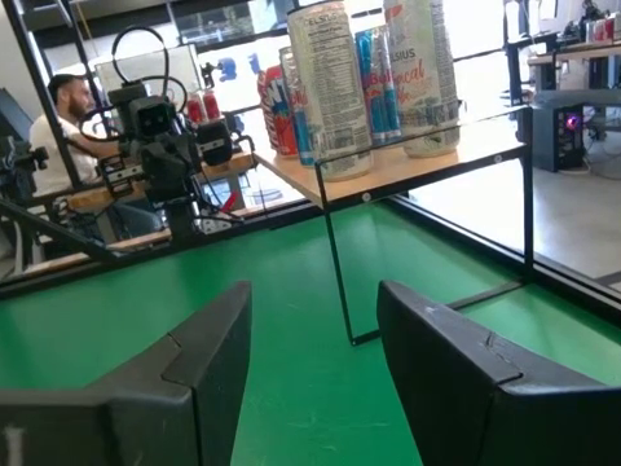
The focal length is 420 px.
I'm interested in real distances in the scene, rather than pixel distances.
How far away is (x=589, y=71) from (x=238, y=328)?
4.074m

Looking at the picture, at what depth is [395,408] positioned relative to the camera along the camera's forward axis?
33.7 cm

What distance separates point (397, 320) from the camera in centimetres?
9.3

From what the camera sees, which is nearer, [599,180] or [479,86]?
[599,180]

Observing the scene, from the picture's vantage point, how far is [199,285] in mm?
642

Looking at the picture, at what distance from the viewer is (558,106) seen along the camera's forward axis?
312.7 cm

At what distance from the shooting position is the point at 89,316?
61.8cm

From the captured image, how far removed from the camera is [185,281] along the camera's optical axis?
67.0 cm

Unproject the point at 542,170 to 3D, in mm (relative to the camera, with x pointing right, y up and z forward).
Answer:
(1821, 493, 3394)

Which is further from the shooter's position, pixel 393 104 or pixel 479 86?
pixel 479 86

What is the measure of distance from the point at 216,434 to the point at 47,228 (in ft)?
2.769

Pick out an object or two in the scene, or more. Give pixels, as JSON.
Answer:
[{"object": "person", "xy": [67, 117]}]

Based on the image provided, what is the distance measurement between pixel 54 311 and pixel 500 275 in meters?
0.668

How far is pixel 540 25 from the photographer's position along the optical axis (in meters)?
3.219

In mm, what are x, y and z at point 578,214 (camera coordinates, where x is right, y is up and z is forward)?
(1581, 110, 2556)

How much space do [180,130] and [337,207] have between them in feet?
1.169

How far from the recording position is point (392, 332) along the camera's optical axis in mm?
96

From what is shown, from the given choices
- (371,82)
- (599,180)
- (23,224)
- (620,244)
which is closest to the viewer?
(371,82)
